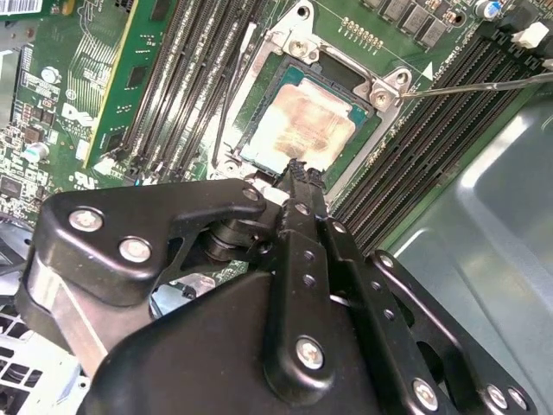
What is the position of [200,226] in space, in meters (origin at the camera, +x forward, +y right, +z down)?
(0.096, -0.021, 0.006)

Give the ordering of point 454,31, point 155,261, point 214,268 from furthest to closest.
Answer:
point 454,31 > point 214,268 > point 155,261

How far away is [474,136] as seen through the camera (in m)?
0.18

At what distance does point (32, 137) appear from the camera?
0.583ft

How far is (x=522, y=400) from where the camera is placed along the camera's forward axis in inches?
3.27

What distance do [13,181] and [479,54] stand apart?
0.26m

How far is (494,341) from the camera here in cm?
13.6

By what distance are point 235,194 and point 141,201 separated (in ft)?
0.11

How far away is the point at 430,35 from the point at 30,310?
0.17 meters

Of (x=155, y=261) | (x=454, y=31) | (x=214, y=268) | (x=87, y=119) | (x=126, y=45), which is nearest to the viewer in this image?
(x=155, y=261)

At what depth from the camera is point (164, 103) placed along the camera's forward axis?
16.9cm

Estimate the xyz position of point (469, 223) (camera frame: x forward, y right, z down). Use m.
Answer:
(0.174, 0.099, 0.009)

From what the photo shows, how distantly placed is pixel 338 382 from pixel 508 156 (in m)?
0.16

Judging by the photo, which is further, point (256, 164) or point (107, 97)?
point (256, 164)

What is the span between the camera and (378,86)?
16.1 centimetres

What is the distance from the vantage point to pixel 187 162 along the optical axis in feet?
0.62

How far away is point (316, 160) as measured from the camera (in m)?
0.18

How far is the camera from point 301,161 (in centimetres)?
17.8

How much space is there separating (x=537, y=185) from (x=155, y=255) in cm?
16.5

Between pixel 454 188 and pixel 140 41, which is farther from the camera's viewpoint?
pixel 454 188

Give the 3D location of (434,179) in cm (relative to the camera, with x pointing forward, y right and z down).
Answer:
(19.2, 8.9, -1.5)

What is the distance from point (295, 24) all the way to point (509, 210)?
5.13 inches

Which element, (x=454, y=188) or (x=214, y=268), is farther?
(x=454, y=188)
